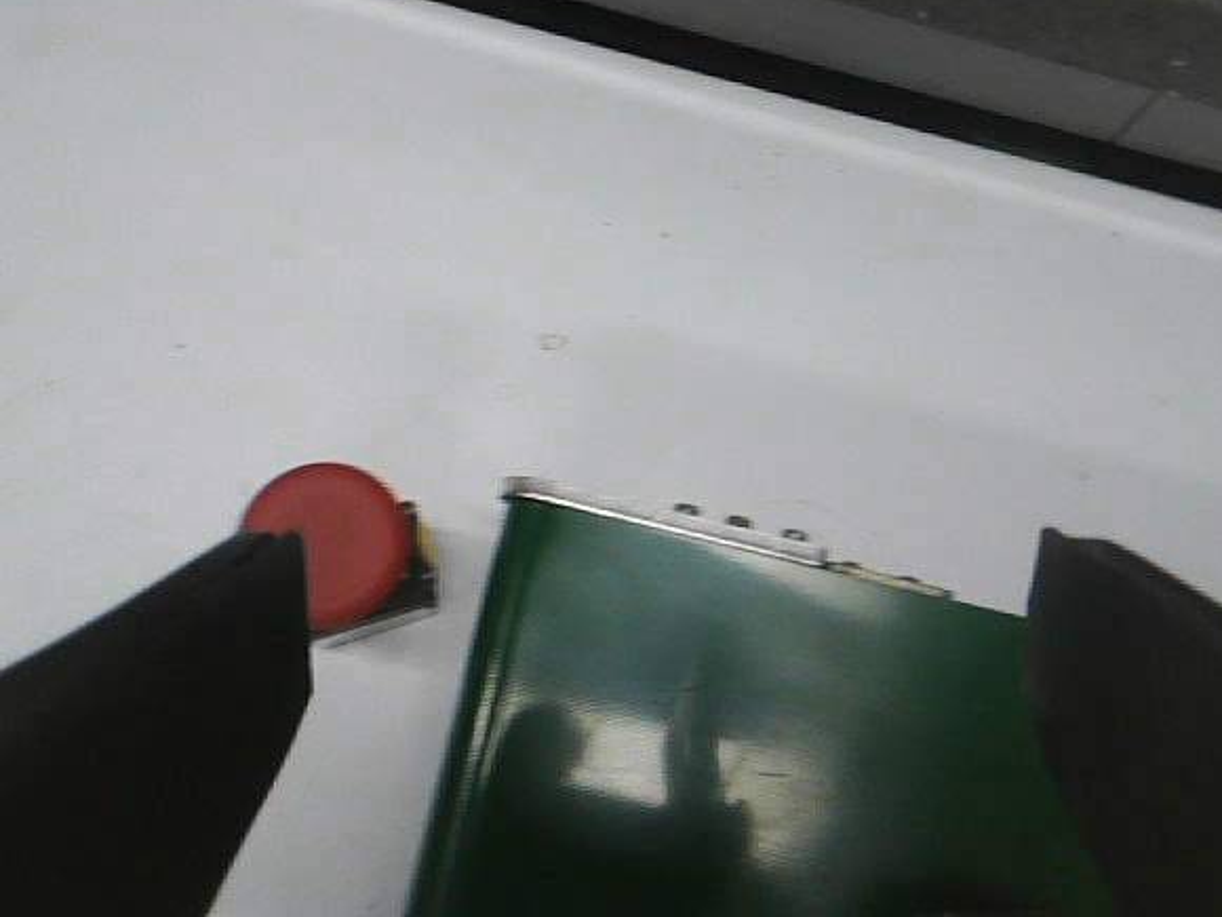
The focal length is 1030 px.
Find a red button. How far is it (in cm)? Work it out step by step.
Position in the image: (348, 517)
Edges: (290, 471), (382, 602)
Size in the image = √((382 − 290)² + (602 − 471)²) = 160 px
Real size ≈ 3.8 cm
Depth = focal length × real size ÷ size in the image = 1030 × 3.8 ÷ 160 = 24.5 cm
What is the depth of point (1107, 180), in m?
0.395
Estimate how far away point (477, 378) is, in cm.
33.1
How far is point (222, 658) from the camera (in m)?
0.083
